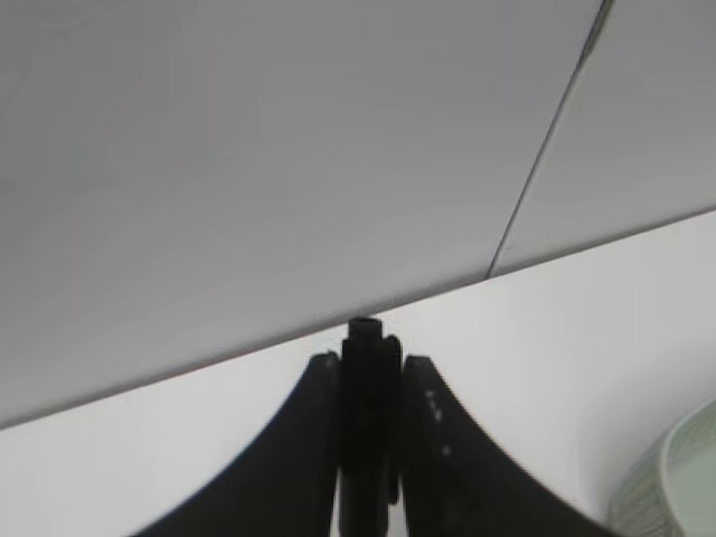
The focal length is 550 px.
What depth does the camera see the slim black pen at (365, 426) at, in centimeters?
around 10.8 centimeters
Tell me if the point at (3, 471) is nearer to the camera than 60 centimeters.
yes
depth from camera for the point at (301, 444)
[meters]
around 0.082 meters
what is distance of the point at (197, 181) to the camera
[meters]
around 0.215 meters
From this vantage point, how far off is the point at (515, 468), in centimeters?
around 7.7 centimeters
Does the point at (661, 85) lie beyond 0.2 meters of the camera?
yes
